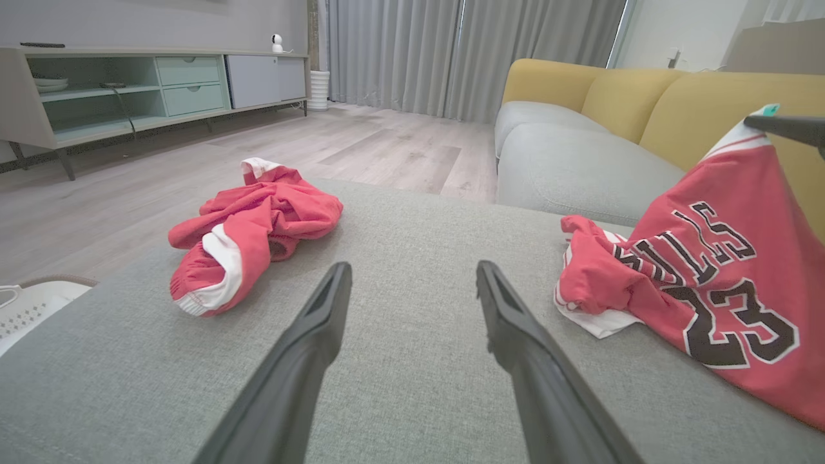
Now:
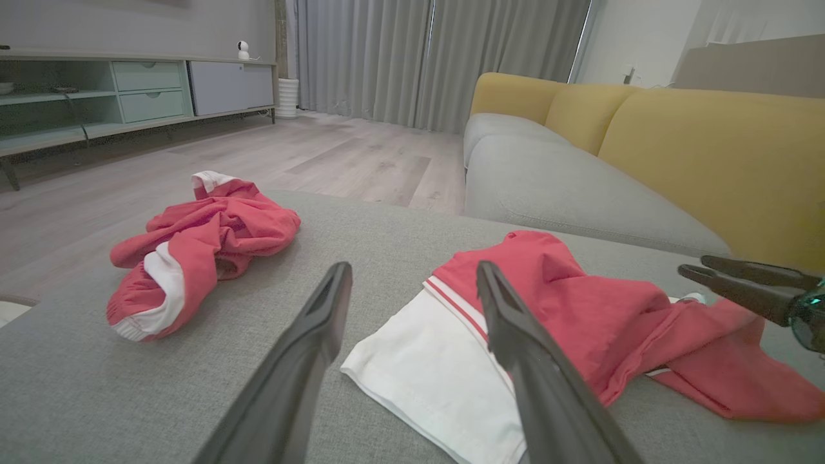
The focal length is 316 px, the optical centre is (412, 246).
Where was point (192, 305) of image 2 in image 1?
[248, 283]
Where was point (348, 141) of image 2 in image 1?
[378, 132]
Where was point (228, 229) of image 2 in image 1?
[279, 212]
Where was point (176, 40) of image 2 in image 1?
[214, 36]
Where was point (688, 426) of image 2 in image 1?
[746, 420]
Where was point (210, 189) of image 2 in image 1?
[258, 175]
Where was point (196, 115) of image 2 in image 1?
[233, 107]
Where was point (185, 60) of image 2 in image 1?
[223, 55]
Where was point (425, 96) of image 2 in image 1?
[455, 85]
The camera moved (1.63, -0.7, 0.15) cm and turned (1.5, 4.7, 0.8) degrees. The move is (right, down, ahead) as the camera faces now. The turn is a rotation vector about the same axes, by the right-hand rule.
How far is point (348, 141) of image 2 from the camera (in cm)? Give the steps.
Match in image 1: (378, 132)
Lens distortion: small
With the camera's turn undone = (378, 132) rotated by (-1.5, -4.7, -0.8) degrees = (350, 141)
Shift in x = 350 − 348 = 2 px, too small to triangulate
Depth by eye ≈ 254.9 cm
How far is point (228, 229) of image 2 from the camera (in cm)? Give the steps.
Match in image 1: (279, 212)
Lens distortion: small
With the camera's turn undone = (279, 212) rotated by (-1.5, -4.7, -0.8) degrees = (247, 221)
Shift in x = 247 − 228 = 19 px
Pixels from centre = 247 − 412 = -165 px
Depth = (focal length × move right − pixels from centre × move ahead) / shift = (316 × 1.63 − (-165) × 0.15) / 19 = (515.08 − (-24.75)) / 19 = 539.83 / 19 = 28.4 cm
